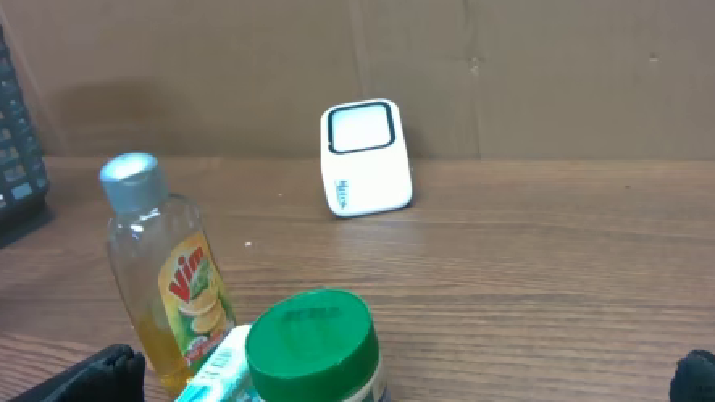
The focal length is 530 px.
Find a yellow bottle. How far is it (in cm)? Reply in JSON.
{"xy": [158, 249], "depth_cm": 30.3}
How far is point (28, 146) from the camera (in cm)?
60.3
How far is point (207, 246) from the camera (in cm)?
31.6
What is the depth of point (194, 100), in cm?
76.4
